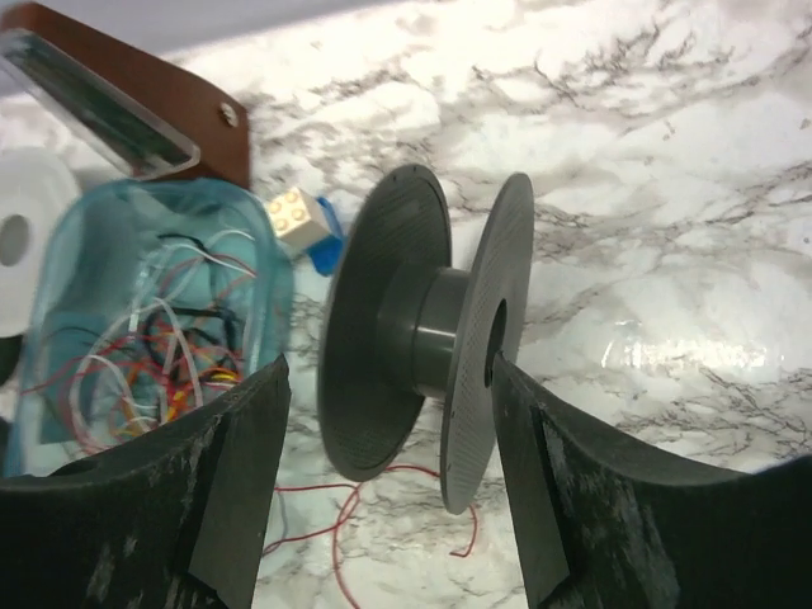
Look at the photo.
### How much do the fingers need to go left or right to get in line with the black round plastic spool located at (415,330) (cm)? Round it. Spell it out.
Right: one centimetre

### How far must the jaws travel forward to reach the level of the black round plastic spool located at (415,330) (cm)? Round it. Spell it out.
Seven centimetres

